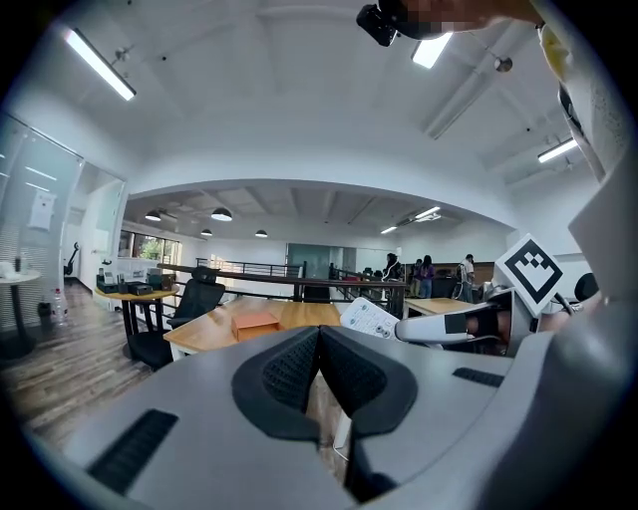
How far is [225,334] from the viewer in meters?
0.716

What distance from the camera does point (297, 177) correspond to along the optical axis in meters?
1.758

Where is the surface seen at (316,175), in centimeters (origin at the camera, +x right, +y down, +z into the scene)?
(-3.1, -97.2, 177.6)

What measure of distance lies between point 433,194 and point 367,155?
3.743ft

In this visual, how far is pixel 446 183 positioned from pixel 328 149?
6.472 ft

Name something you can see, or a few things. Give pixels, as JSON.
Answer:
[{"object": "remote control", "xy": [371, 319]}]

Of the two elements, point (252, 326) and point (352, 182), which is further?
point (352, 182)

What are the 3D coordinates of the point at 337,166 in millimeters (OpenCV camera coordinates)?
(242, -1129, 1809)

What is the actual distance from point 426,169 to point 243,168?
106.37 inches

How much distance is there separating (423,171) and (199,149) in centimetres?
352.6

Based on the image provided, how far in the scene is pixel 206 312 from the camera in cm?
115.6

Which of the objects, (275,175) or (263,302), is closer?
(263,302)

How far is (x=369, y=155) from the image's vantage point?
185.9 cm

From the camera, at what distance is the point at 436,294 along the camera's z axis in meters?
2.083

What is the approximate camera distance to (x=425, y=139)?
1.953m

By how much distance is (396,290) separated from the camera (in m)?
1.790

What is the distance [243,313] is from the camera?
1065mm
